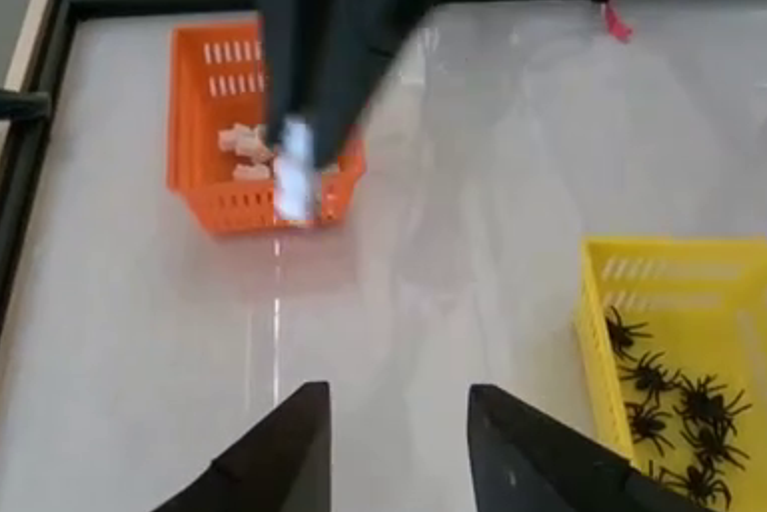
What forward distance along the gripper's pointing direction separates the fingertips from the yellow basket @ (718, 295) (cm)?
About 24.7 cm along the axis.

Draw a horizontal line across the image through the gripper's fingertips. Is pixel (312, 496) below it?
Yes.

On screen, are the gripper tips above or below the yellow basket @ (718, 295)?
In the picture, the gripper tips are below the yellow basket @ (718, 295).

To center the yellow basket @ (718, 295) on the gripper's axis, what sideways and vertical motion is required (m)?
It's 0.201 m to the right and 0.066 m down in the gripper's frame.

